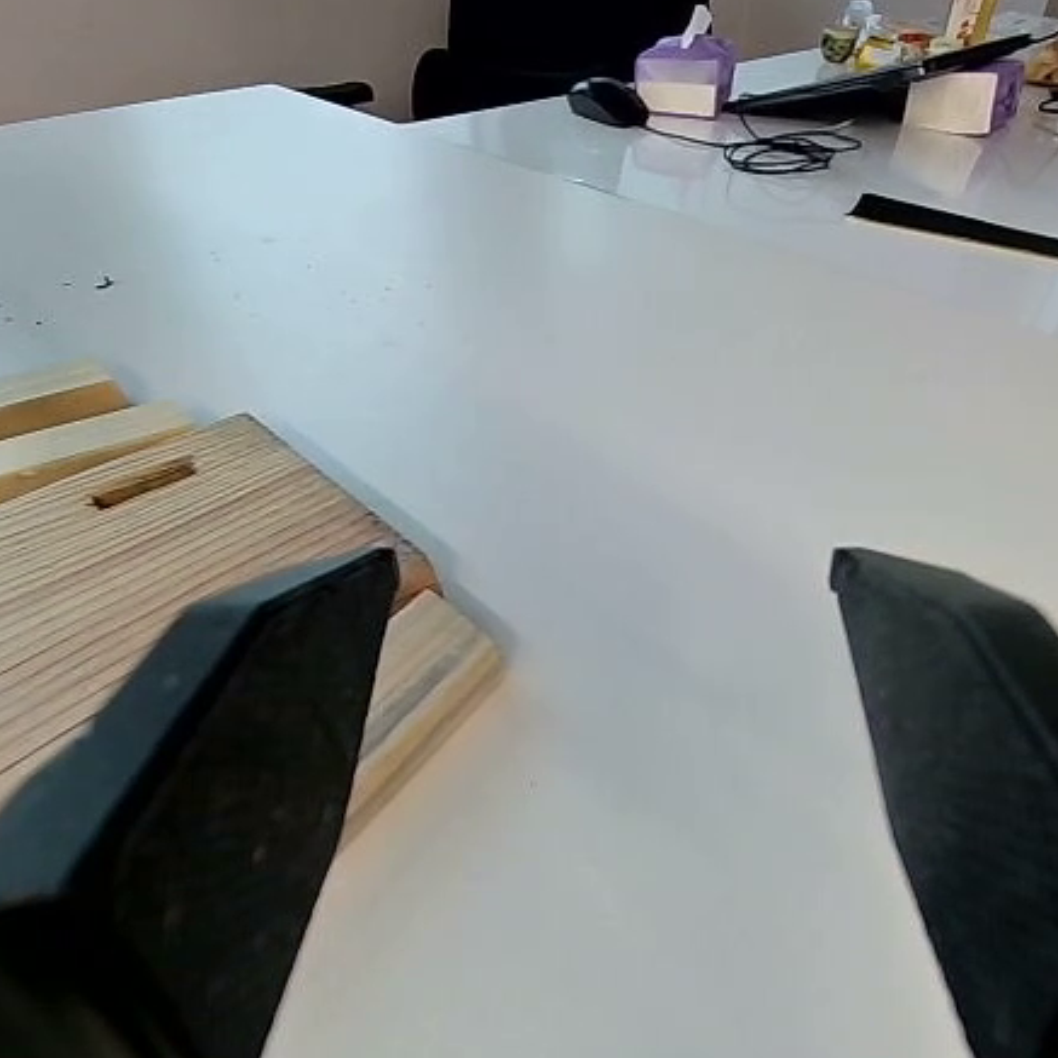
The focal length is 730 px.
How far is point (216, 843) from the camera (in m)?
0.064
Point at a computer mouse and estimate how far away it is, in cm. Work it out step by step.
Location: (604, 98)
Edges: (571, 92), (648, 111)
Size in pixels = sqrt((648 - 571)^2 + (111 - 92)^2) = 79 px
Physical size ≈ 9.2 cm
Distance from the camera = focal length * physical size / size in pixels = 730 * 9.2 / 79 = 85.0 cm
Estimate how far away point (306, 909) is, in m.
0.078
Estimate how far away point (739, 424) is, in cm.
36.0
